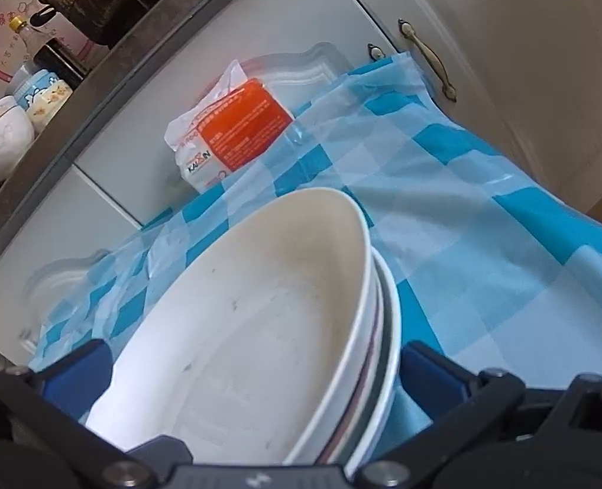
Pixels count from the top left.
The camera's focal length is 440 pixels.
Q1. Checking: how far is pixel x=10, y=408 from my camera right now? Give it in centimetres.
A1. 6.5 centimetres

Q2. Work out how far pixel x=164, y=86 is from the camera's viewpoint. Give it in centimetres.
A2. 47.5 centimetres

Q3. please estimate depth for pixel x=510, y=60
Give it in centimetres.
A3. 52.0 centimetres

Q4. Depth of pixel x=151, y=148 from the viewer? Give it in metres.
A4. 0.509 metres

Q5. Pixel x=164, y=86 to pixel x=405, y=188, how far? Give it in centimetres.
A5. 35.3 centimetres

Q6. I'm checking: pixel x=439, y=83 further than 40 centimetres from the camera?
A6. Yes

